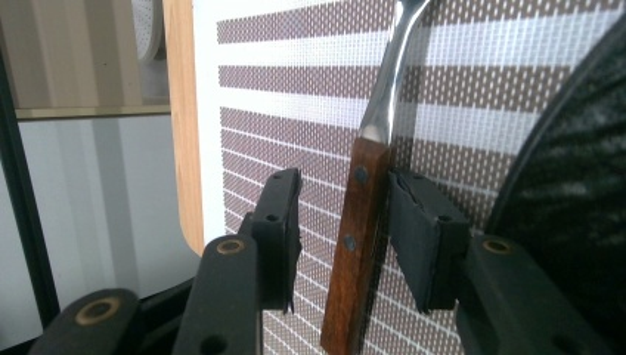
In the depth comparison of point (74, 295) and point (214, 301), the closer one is point (214, 301).
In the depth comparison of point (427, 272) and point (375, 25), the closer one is point (427, 272).
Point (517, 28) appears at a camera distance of 8.0 cm.
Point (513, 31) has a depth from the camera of 8.1 cm.
